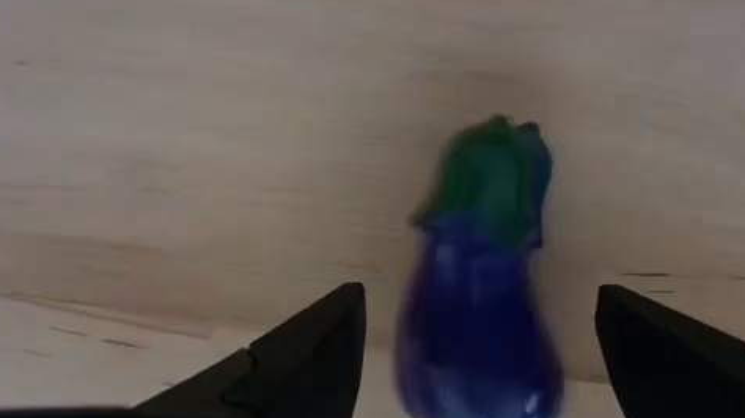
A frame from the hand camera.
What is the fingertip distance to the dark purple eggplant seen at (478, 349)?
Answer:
11 mm
